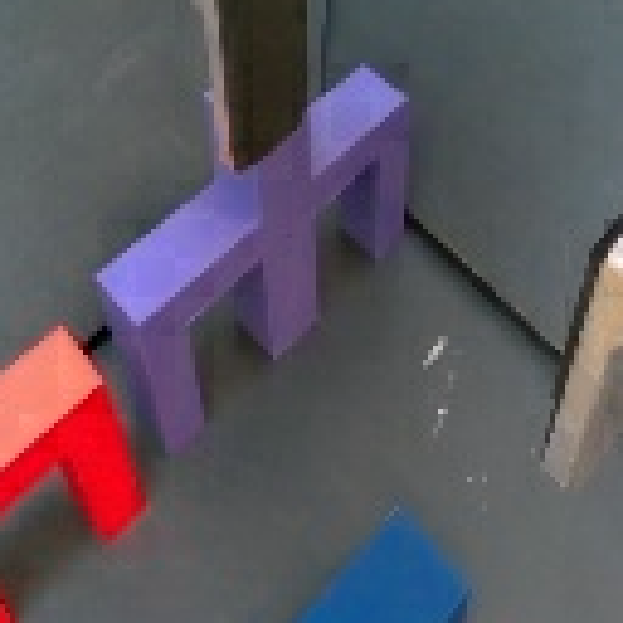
The depth of the surface at (391,372) is 36.7 cm.
Depth comparison of the surface at (591,430) and the surface at (396,450): the farther is the surface at (396,450).
By my estimate, the surface at (201,547) is 32.3 cm from the camera.
Checking the surface at (386,60) against the surface at (464,323), the farther from the camera turns out to be the surface at (386,60).
The surface at (464,323) lies at a distance from the surface at (391,372) of about 4.4 cm.
The distance between the lens and the surface at (343,270) is 40.3 cm.
